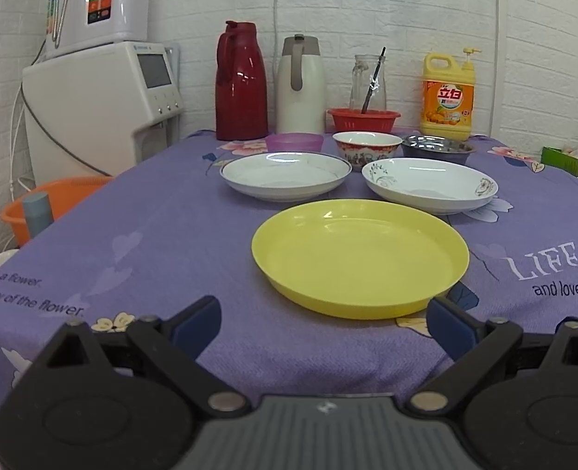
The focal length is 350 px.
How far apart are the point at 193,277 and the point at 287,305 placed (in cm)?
8.4

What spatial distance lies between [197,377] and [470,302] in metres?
0.216

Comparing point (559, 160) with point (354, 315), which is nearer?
point (354, 315)

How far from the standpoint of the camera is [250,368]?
18.8 centimetres

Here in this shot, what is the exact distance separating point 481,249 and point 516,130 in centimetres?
86.7

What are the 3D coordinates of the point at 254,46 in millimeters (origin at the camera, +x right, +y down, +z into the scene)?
(-96, -459, 757)

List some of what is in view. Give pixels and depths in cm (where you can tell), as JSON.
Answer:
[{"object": "water dispenser", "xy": [101, 108]}, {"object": "red-patterned bowl", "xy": [367, 146]}, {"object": "yellow plate", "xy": [360, 257], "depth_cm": 28.8}, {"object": "steel bowl", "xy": [437, 147]}, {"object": "orange basin", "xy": [57, 203], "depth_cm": 78.3}, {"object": "blue-rimmed white plate", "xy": [284, 176], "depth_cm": 48.1}]

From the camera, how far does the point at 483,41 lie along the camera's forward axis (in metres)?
0.783

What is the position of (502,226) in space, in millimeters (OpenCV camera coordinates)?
(238, -7, 334)

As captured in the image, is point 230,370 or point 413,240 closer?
point 230,370

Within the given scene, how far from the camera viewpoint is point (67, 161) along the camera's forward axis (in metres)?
0.793

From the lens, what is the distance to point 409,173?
0.465 meters

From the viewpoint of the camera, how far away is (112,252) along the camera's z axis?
30.9cm

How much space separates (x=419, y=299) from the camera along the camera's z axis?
0.681 feet

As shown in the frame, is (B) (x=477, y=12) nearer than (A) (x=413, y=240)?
No

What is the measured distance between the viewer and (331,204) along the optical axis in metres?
0.356

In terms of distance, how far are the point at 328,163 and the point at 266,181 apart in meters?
0.095

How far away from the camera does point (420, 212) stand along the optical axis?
325 millimetres
